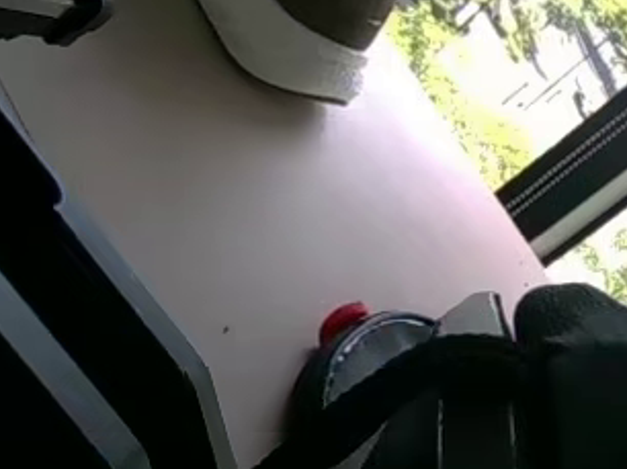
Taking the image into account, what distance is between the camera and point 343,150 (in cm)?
48.7

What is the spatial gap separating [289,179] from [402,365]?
1.140 ft

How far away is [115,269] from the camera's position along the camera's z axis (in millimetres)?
105

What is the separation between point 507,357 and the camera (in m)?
0.072

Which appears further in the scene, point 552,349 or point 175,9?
point 175,9

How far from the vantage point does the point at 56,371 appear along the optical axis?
0.255 feet

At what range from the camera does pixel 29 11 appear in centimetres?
10.9

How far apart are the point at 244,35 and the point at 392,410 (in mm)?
376

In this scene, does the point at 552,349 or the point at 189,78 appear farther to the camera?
the point at 189,78

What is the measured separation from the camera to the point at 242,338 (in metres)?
0.320

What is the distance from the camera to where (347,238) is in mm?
425

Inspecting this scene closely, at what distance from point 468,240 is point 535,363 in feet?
1.564

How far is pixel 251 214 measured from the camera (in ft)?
1.241

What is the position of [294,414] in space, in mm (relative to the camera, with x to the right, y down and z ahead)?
(-7, 69, 313)

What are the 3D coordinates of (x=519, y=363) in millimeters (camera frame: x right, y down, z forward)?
(19, 12, 71)

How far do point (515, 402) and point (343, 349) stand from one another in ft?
0.815

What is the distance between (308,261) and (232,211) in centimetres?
4.4

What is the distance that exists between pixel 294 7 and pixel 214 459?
0.352m

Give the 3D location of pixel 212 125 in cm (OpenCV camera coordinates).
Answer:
(-4.7, -5.2, 40.0)

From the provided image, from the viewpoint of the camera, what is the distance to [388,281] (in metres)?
0.425
